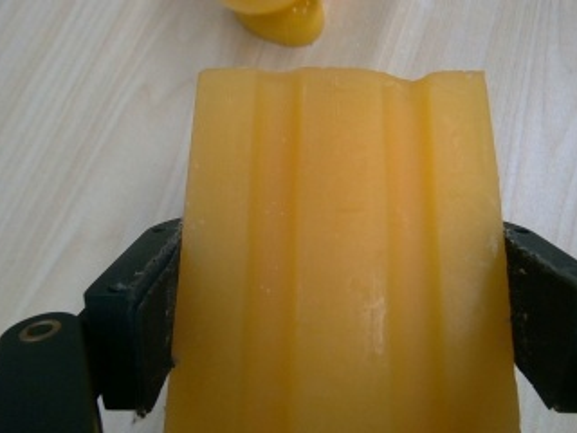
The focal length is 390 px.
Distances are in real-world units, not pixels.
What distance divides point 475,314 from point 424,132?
38mm

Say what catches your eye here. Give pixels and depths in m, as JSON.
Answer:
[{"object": "cup", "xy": [341, 262], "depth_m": 0.077}]

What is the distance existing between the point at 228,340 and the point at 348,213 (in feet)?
0.112

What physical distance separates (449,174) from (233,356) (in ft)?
0.186

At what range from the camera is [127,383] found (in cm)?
6.9

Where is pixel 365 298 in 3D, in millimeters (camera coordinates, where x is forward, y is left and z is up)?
(75, -15, -16)

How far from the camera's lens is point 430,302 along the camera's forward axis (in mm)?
75

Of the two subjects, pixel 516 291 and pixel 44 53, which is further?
pixel 44 53

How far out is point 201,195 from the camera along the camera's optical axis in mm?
82

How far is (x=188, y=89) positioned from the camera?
0.192m

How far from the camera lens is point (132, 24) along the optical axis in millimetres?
204

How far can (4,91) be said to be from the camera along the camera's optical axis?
0.203 m

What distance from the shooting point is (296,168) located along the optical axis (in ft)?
0.267

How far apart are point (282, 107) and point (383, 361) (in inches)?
2.21

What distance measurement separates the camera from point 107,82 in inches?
7.77

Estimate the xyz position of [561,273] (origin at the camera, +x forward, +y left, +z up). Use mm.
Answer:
(67, -48, -10)

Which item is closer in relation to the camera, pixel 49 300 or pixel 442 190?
pixel 442 190

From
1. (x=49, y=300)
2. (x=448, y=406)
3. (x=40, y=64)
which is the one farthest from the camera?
(x=40, y=64)
